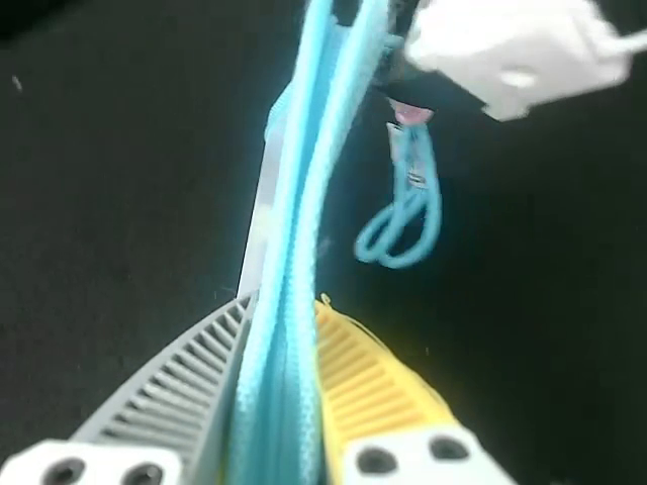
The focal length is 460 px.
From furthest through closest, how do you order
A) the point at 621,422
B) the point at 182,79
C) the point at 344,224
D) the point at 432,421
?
the point at 182,79
the point at 344,224
the point at 621,422
the point at 432,421

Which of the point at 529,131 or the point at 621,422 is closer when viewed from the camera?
the point at 621,422

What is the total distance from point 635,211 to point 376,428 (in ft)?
0.793

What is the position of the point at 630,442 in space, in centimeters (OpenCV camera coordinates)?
(14.1, 9.1, 20.2)

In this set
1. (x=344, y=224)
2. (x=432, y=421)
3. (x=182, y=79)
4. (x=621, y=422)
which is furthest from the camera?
(x=182, y=79)

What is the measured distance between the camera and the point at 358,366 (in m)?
0.101

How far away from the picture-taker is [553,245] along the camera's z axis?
0.836ft

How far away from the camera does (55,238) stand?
1.136 feet

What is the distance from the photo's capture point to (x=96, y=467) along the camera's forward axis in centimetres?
7.2

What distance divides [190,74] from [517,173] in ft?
0.908

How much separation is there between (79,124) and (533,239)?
373 mm

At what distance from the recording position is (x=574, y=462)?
0.666 feet

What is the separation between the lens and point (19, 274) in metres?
0.337

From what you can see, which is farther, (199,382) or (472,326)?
(472,326)

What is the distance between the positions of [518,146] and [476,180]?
37mm

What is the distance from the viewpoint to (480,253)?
262mm

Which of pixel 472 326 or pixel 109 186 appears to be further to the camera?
pixel 109 186

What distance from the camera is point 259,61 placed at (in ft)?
1.256

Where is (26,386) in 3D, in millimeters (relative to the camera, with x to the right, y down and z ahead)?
(-178, 93, 286)

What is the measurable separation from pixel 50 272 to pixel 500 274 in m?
0.302

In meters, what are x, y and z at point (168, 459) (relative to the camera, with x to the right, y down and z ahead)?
(-0.023, 0.036, 0.074)

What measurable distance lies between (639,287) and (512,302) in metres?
0.062

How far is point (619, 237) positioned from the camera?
0.248 meters
